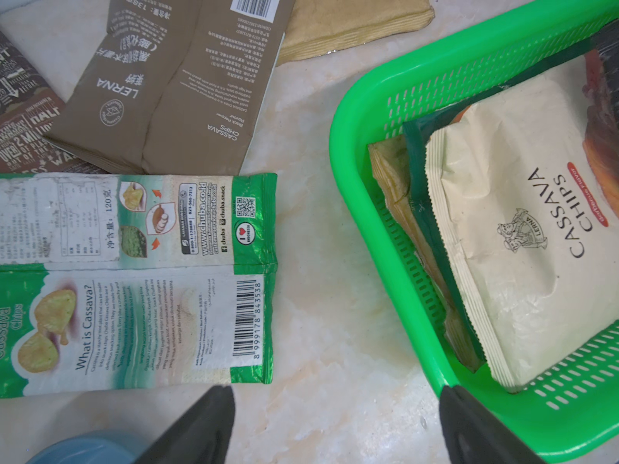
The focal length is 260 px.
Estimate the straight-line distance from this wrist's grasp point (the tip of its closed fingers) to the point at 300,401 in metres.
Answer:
0.165

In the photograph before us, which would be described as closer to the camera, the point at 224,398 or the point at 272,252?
the point at 224,398

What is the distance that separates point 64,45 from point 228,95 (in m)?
0.206

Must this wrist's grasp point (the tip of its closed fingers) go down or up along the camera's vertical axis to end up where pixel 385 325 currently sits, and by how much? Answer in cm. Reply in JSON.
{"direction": "down", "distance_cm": 3.0}

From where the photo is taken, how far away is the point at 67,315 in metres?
0.242

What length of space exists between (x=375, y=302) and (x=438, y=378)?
10.3cm

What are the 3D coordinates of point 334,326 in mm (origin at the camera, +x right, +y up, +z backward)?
(24, -85, -243)

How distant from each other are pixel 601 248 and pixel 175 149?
35.3cm

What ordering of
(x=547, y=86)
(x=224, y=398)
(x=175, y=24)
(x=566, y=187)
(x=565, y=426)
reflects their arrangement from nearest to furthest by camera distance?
(x=224, y=398)
(x=565, y=426)
(x=566, y=187)
(x=547, y=86)
(x=175, y=24)

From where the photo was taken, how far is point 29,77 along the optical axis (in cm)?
29.6

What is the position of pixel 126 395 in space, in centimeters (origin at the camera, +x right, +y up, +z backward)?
(-16.2, -13.6, -23.7)

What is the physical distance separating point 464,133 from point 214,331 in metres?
0.257

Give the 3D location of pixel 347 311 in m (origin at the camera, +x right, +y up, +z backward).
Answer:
(0.037, -0.072, -0.245)

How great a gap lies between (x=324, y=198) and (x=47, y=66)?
0.331m

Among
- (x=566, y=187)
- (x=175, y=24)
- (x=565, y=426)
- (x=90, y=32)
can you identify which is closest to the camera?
(x=565, y=426)

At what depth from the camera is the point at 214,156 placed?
263 mm

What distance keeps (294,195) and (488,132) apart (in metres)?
0.175

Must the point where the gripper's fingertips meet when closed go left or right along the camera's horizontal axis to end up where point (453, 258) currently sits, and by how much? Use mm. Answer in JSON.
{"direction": "right", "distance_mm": 98}

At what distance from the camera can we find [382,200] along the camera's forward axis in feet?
0.799

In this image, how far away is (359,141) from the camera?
20.4 centimetres

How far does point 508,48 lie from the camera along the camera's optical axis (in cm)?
20.4

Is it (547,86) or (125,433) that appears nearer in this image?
(547,86)

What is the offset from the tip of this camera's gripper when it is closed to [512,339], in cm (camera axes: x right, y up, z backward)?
(13.4, -1.5, -7.5)

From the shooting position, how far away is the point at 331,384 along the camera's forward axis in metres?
0.232

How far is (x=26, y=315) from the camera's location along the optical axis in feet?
0.782

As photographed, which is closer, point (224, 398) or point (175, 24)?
point (224, 398)

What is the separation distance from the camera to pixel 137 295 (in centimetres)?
24.7
